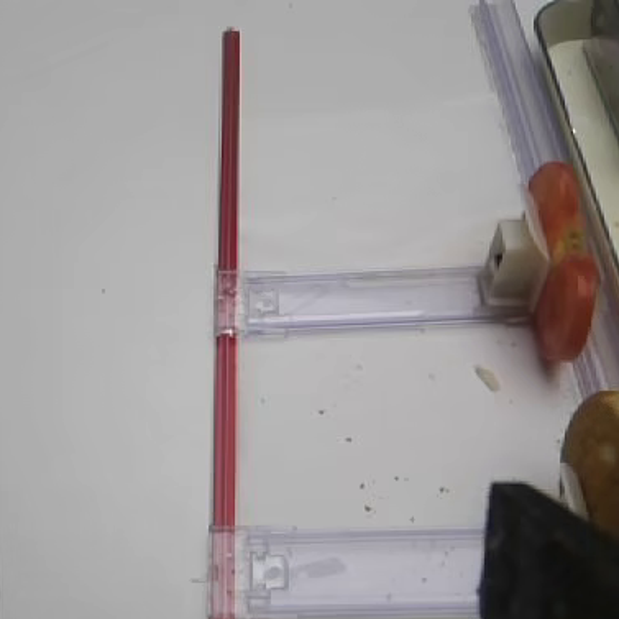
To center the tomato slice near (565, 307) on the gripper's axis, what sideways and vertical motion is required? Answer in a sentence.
Move the gripper 14 cm right and 3 cm down.
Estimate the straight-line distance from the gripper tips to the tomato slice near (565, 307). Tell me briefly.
About 26 cm.
